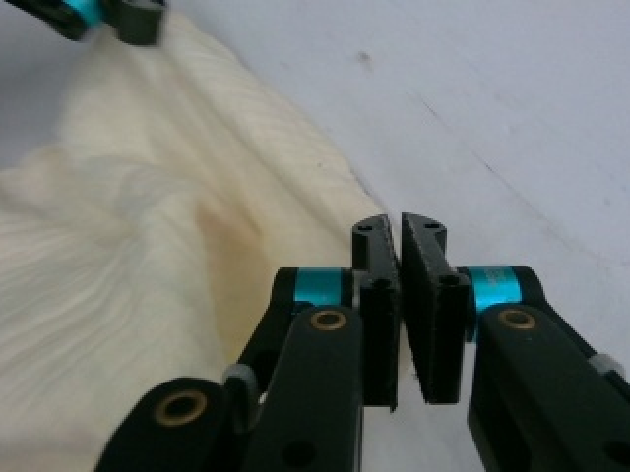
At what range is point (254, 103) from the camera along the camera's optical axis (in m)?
0.20

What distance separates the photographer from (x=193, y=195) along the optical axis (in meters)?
0.18

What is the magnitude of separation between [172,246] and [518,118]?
0.16 meters

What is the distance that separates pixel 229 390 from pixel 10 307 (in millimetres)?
165

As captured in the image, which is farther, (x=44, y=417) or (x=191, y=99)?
(x=191, y=99)

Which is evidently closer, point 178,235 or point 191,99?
point 178,235

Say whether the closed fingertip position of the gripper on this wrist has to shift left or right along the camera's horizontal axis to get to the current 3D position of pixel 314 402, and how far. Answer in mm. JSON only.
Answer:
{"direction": "left", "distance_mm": 18}

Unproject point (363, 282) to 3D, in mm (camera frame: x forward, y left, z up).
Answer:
(80, -9, -9)

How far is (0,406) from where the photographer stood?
155 mm

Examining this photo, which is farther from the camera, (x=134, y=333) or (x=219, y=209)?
(x=219, y=209)

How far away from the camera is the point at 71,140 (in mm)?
220

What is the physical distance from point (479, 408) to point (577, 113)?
17.3 centimetres

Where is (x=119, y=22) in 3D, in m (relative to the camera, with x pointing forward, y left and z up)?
(0.177, 0.078, 0.085)

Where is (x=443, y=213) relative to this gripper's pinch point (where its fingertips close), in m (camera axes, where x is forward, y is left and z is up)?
(0.065, -0.036, 0.016)

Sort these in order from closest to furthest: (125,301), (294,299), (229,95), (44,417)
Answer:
1. (294,299)
2. (44,417)
3. (125,301)
4. (229,95)

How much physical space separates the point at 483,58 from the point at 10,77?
277 millimetres

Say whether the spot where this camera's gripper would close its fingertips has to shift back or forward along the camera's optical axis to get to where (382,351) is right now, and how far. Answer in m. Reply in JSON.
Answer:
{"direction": "back", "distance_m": 0.032}

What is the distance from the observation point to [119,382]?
0.15 m

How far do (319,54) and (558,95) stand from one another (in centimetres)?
12.4

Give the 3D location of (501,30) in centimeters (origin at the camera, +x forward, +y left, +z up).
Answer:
(21.9, -9.9, 11.0)

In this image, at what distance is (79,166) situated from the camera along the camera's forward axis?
0.21 meters

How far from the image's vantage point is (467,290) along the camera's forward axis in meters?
0.08

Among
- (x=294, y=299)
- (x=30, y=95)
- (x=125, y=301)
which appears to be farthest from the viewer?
(x=30, y=95)

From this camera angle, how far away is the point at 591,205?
0.543 feet

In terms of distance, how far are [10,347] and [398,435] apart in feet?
0.49

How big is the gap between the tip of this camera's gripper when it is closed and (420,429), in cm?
6.8

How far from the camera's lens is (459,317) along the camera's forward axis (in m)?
0.08
